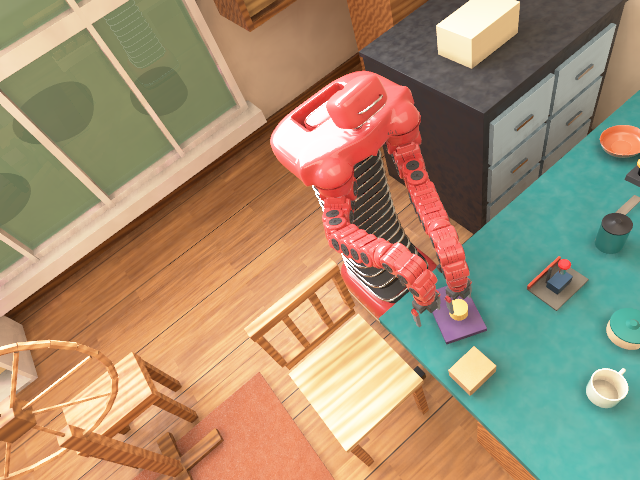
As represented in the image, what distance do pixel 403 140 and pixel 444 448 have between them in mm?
1520

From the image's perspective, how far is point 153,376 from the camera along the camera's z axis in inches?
102.17

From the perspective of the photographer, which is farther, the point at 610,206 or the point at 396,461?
the point at 396,461

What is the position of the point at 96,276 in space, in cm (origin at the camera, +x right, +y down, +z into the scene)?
(-175.0, 28.6, 355.9)

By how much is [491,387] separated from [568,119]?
5.559 ft

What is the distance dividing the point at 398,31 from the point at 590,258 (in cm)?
156.6

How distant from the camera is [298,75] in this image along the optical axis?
12.734ft

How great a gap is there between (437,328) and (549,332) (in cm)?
39.3

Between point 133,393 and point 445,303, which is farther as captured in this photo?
point 133,393

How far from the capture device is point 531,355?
1.618 m

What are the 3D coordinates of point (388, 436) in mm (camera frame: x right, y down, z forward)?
(352, 1010, 2337)

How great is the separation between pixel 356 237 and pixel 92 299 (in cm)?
267.9

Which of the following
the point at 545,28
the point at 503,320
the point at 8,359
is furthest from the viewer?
the point at 8,359

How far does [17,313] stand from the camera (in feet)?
11.616

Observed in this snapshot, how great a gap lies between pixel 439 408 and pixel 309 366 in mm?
752

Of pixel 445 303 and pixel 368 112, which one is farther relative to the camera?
pixel 445 303

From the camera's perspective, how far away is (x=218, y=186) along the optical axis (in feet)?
12.328

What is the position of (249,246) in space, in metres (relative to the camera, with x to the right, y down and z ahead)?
(-0.512, 0.047, 3.304)

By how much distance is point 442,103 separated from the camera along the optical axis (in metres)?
2.219

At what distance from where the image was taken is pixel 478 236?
1.942m

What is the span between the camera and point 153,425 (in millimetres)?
2726

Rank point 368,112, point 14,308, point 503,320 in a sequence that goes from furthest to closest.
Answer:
point 14,308, point 503,320, point 368,112

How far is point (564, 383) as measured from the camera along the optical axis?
1540mm
